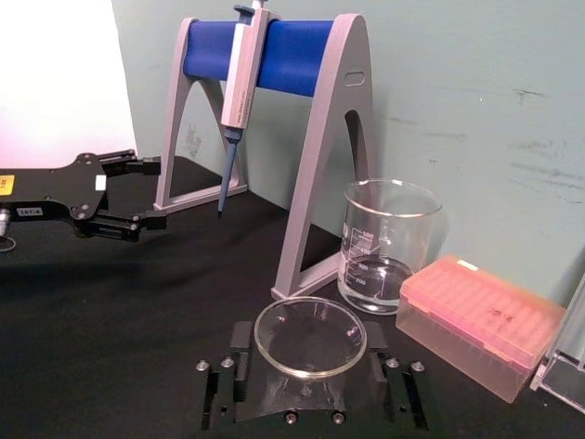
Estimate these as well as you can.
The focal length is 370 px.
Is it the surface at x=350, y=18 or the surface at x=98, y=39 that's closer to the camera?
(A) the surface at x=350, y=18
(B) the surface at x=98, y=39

A

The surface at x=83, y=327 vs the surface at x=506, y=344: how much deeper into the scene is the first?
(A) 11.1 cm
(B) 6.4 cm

B

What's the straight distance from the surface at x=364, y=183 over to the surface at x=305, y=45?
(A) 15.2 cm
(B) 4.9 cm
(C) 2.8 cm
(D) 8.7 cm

A

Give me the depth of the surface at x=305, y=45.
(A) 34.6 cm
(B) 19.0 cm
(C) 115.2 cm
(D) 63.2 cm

A

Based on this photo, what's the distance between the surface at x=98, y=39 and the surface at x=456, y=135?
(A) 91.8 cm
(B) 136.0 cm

A

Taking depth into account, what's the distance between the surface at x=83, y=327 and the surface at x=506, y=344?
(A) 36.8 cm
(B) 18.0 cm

A

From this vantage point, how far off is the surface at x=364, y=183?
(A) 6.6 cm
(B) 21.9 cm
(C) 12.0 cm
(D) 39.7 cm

D

